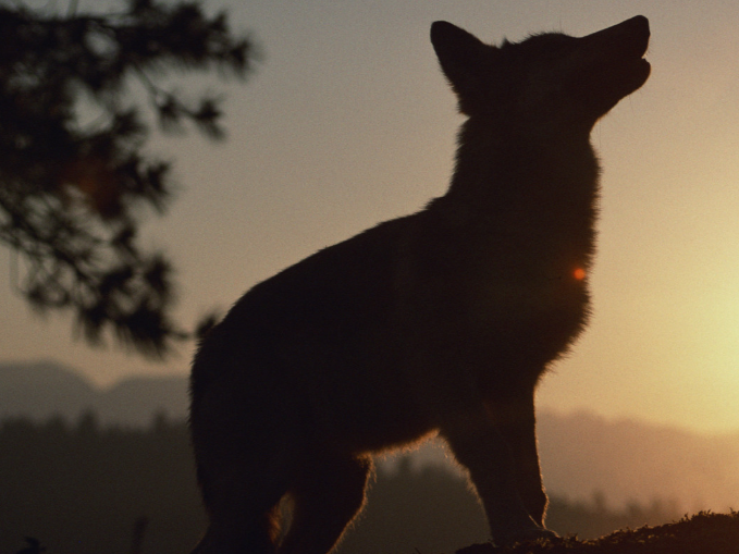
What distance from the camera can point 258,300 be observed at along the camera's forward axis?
504 centimetres

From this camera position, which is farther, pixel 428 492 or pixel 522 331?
pixel 428 492

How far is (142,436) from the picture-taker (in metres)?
31.2

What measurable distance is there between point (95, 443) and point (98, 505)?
174 inches

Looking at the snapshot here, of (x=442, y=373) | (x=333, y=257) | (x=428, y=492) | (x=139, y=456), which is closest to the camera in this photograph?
(x=442, y=373)

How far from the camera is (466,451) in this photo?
161 inches

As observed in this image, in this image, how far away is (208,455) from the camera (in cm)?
479

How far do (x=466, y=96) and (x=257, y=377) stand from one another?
1851 millimetres

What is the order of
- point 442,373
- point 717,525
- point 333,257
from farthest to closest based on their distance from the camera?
point 333,257 → point 442,373 → point 717,525

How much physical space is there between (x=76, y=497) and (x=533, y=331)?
25247mm

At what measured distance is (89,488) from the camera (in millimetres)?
28000

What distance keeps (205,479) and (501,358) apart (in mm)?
1657

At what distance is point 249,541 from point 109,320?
2797 millimetres

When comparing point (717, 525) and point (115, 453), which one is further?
point (115, 453)

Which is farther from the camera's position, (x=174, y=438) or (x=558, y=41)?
(x=174, y=438)

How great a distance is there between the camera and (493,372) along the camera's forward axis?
446cm

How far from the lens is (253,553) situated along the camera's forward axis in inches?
183

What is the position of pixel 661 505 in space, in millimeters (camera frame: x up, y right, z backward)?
(-5768, 7368, -23757)

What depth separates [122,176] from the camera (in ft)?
22.7

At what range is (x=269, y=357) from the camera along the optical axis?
4.75 m

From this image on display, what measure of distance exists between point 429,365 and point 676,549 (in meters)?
1.53

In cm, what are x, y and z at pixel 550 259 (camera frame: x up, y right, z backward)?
(9, 88, -461)

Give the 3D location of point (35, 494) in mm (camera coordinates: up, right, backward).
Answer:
(-6207, -9515, -27641)
